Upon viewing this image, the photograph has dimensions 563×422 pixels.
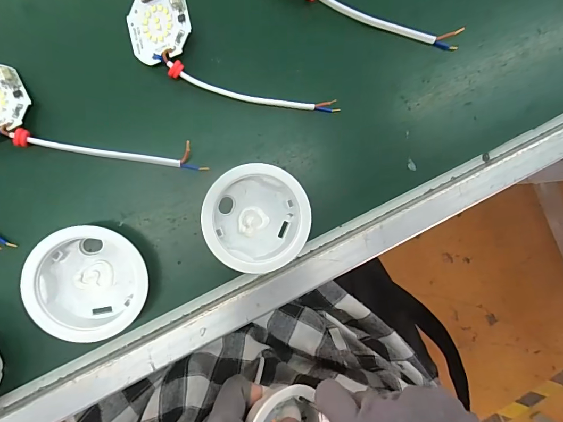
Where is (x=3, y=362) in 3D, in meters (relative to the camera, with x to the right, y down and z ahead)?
(-0.184, 0.100, 0.242)

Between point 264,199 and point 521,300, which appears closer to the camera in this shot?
point 264,199

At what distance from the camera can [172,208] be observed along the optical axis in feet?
0.85

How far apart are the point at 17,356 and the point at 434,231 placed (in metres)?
1.08

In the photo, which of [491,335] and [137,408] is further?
[491,335]

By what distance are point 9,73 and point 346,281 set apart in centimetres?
34.2

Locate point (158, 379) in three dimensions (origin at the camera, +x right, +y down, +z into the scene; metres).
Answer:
(-0.129, 0.176, 0.382)

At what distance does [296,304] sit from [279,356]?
0.194 feet

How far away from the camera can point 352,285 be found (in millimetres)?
402

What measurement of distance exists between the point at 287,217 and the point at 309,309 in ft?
0.49

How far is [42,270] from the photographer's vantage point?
0.23 meters

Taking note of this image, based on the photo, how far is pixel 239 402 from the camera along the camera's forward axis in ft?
0.87

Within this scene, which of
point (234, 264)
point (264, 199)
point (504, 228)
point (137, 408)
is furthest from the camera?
point (504, 228)

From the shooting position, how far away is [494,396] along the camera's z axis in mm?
1191

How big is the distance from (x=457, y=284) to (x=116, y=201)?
113.8 cm

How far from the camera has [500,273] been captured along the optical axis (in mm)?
1140

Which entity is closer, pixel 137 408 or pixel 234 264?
pixel 234 264

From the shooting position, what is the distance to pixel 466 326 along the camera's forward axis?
1144 millimetres

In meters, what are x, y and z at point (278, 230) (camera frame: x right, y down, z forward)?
(-0.003, 0.015, 0.269)

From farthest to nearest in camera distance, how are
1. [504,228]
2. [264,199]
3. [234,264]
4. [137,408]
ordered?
[504,228]
[137,408]
[264,199]
[234,264]

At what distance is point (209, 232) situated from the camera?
0.24m

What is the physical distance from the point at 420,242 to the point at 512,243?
0.29m

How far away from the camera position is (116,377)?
0.809 ft
